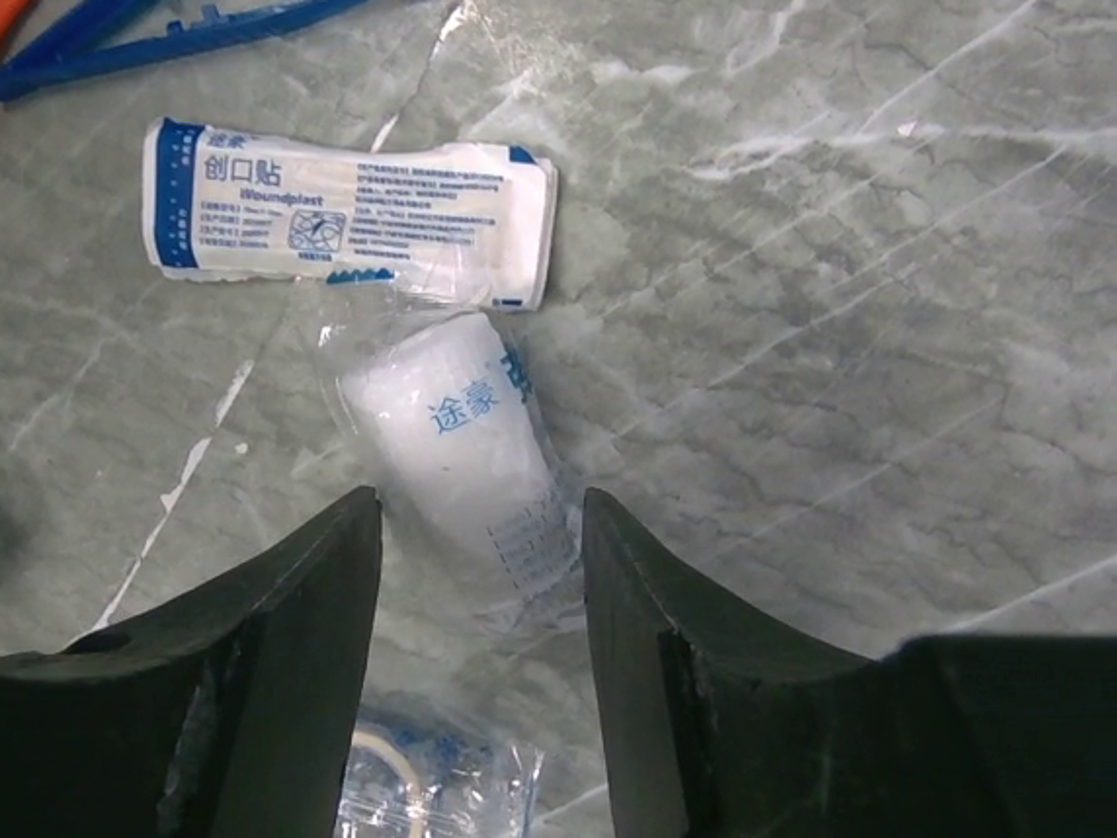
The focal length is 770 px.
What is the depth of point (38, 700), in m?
0.04
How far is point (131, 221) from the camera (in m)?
0.17
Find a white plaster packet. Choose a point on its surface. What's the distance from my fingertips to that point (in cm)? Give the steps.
Where the fingertips would meet: pixel (479, 509), depth ≈ 14.9 cm
White plaster packet: pixel (446, 223), depth ≈ 15.1 cm
Forward = object depth − fingertip depth = 15.1 − 14.9 = 0.2 cm
Right of the fingertips ≈ -0.7 cm
Down from the fingertips ≈ -5.6 cm
Distance = √(forward² + right² + down²) = √(0.2² + (-0.7)² + (-5.6)²) = 5.6 cm
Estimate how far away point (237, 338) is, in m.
0.17
